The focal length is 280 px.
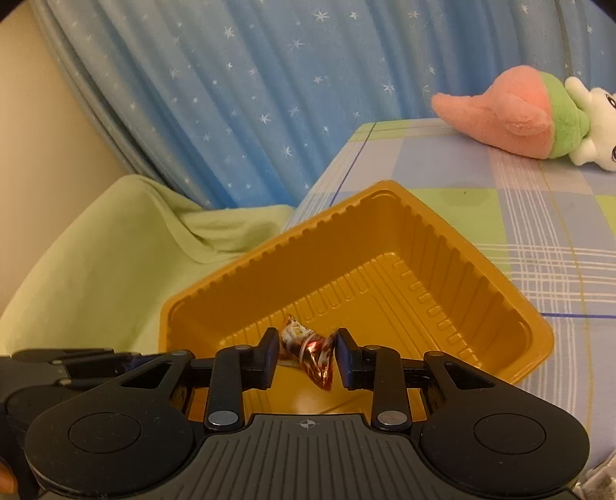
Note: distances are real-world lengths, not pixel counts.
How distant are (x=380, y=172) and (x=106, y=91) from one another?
1.046 metres

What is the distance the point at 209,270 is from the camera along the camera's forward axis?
1018mm

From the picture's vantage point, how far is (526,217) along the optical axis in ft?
0.811

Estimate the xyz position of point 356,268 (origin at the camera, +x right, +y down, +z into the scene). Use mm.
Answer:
(51, 1, 292)

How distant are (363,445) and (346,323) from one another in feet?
0.689

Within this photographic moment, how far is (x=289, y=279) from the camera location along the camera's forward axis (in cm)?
28.3

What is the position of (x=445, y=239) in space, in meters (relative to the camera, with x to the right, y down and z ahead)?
(0.103, -0.021, 0.197)

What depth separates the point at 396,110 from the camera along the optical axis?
53.9cm

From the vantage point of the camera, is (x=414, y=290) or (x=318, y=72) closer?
(x=414, y=290)

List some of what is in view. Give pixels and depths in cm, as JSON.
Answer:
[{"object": "shiny red twisted-foil candy", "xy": [308, 350], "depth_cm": 12.9}]

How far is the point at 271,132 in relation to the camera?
0.721 meters

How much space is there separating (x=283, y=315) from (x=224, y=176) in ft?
2.652

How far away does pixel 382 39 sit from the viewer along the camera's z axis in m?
0.430

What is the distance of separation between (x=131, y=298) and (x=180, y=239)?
0.985ft

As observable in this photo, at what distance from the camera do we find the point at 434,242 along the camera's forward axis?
0.211 metres

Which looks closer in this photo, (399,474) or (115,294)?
(399,474)

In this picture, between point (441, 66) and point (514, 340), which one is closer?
point (514, 340)

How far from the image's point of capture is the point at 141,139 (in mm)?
893
